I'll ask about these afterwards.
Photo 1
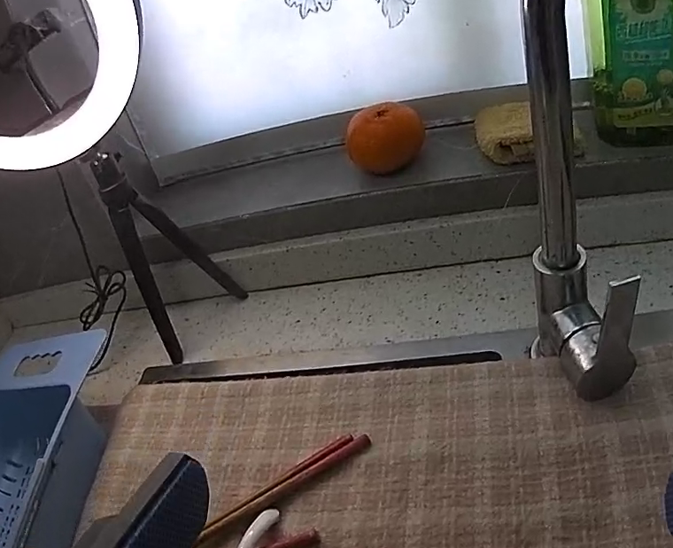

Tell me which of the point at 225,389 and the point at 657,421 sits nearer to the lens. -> point at 657,421
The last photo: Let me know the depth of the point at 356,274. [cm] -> 53.5
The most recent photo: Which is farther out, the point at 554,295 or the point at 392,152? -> point at 392,152
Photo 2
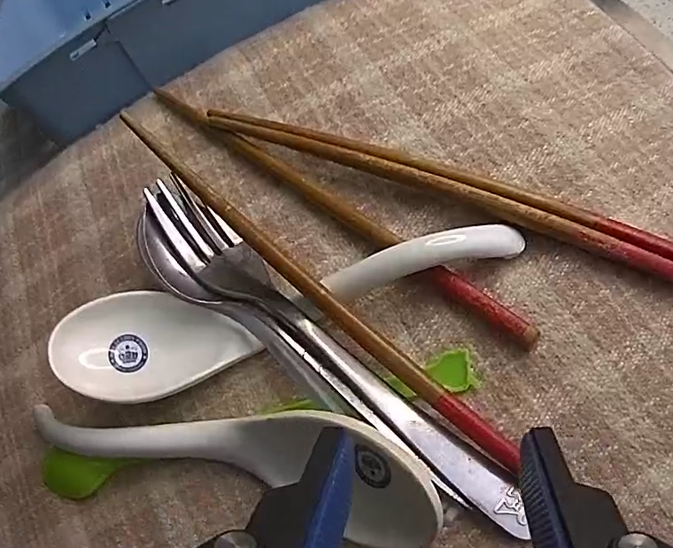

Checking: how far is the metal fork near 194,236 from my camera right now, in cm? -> 19.2
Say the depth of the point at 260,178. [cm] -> 22.0
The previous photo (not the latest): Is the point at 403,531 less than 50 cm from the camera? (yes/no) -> Yes.
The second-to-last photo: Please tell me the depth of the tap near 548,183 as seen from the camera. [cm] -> 28.6
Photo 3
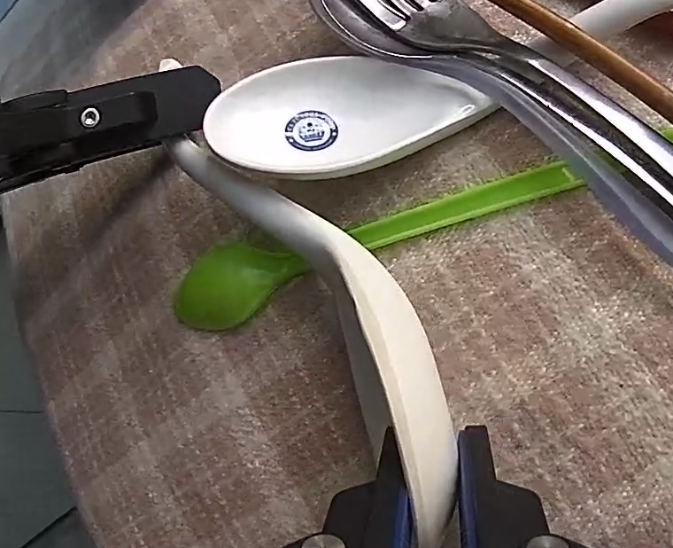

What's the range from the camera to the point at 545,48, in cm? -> 12.9
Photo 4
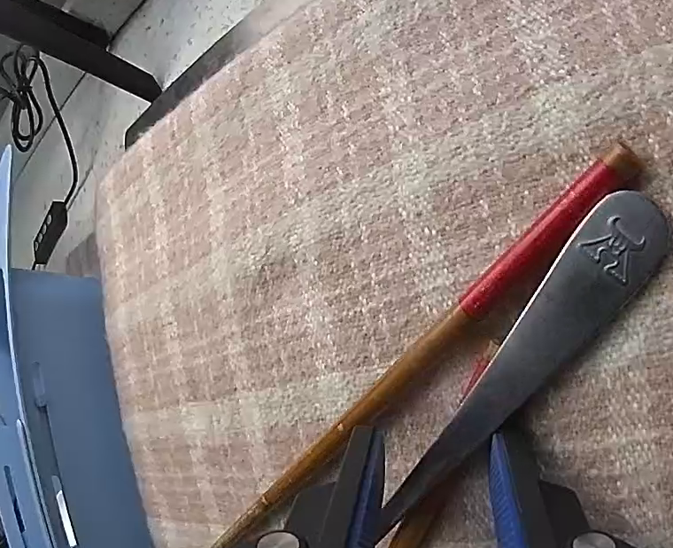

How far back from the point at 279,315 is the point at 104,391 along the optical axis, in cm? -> 9.3
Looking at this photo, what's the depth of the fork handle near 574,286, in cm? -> 9.7
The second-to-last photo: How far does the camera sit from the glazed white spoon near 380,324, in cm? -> 11.1
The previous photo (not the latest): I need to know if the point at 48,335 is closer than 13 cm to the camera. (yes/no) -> No.
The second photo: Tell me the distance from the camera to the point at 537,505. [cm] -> 8.8
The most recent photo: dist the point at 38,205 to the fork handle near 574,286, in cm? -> 49.2
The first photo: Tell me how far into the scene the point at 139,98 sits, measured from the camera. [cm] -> 57.5
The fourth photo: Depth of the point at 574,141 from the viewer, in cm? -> 10.2
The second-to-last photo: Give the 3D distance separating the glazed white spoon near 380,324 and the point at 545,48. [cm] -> 8.5
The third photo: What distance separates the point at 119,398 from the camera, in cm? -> 18.1
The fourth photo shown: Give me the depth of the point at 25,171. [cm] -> 50.8
